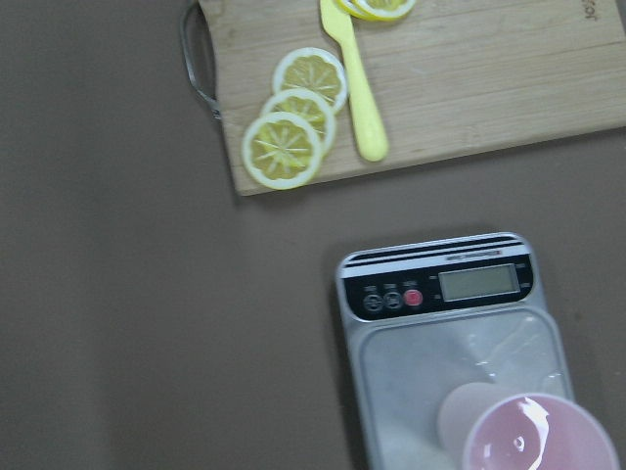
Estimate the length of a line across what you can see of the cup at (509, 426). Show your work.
Actual span ≈ 8.8 cm
Edges: (437, 426), (601, 426)
Apparent span = 601 − 437 = 164 px
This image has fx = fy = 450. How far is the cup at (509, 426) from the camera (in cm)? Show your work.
Distance = focal length × actual span / apparent span = 450 × 8.8 / 164 = 24.1 cm
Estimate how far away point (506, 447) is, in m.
0.260
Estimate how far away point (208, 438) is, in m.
0.327
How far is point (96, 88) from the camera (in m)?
0.354
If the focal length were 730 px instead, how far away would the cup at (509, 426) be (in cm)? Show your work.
Distance = focal length × actual span / apparent span = 730 × 8.8 / 164 = 39.2 cm
